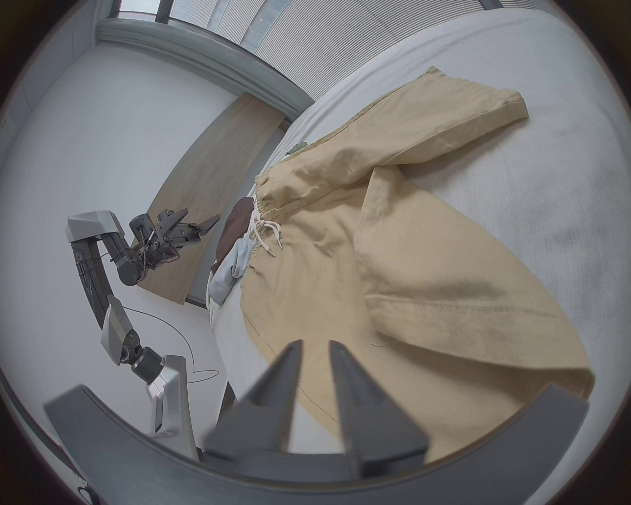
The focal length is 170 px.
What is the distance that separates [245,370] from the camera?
9.18 inches

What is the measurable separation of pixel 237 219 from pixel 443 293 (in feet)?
2.08

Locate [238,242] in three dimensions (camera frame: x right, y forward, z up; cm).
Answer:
(-21.8, 46.2, 3.0)

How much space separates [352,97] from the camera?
1.260 ft

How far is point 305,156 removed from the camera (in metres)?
0.36

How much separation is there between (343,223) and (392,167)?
0.242 feet

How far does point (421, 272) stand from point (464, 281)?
0.077 ft

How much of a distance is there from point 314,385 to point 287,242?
216 millimetres

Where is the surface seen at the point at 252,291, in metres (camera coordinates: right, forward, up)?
(-0.110, 0.288, -0.068)

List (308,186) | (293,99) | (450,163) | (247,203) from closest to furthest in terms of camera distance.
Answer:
(450,163) → (308,186) → (247,203) → (293,99)

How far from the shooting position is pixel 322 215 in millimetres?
222

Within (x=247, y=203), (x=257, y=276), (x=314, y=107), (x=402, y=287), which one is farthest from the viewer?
(x=314, y=107)

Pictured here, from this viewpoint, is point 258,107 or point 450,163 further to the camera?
point 258,107

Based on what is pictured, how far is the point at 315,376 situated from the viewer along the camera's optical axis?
0.13 metres

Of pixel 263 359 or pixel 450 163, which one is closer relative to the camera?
pixel 450 163

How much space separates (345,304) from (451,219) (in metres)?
0.11

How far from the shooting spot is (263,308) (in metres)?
0.25

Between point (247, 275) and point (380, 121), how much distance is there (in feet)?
1.21

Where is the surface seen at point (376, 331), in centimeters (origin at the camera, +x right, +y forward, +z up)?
(4.5, 11.4, -5.7)

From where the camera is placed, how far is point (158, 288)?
700 millimetres

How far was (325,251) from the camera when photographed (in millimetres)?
202

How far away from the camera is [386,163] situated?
13.2 cm

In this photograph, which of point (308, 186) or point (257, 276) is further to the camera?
point (257, 276)
